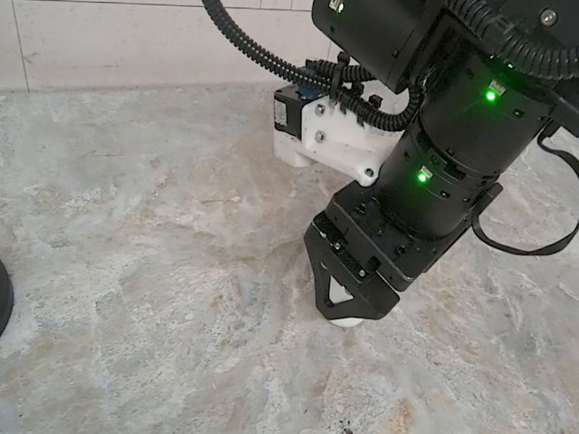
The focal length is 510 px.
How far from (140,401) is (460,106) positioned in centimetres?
23.0

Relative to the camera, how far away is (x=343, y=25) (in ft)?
0.735

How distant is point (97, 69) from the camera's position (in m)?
0.545

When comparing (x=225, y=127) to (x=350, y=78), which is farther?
(x=225, y=127)

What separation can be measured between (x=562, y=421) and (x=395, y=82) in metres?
0.255

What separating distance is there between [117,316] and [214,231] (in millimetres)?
92

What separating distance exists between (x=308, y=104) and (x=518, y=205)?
13.20 inches

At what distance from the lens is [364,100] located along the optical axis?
26.0 cm

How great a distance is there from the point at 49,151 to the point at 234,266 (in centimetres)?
18.3

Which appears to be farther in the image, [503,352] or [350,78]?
[503,352]

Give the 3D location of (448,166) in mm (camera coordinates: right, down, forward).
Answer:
(79, -23, 239)

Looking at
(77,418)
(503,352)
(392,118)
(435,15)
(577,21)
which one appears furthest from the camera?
(503,352)

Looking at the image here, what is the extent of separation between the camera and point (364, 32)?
0.220 m

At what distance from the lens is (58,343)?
32.1 centimetres

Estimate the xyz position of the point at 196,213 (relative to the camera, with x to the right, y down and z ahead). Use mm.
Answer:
(-70, -3, 407)

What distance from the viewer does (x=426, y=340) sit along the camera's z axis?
35.8 centimetres

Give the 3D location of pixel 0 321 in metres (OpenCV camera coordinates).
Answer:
(-0.165, 0.056, 0.319)

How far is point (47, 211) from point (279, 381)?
20.6 centimetres

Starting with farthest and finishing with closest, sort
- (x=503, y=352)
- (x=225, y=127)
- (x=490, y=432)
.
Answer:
(x=225, y=127), (x=503, y=352), (x=490, y=432)

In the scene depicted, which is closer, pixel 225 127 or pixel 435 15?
pixel 435 15

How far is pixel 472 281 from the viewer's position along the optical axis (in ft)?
1.324

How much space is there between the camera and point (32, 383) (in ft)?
0.992

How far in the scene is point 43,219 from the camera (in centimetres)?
38.4
